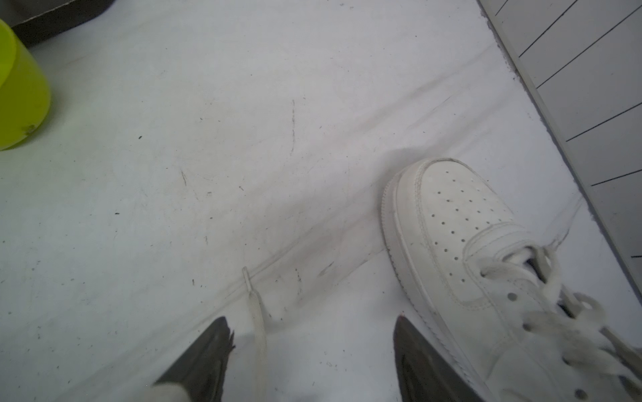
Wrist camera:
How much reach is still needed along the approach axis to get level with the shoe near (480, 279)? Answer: 0.036m
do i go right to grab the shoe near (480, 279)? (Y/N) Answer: Y
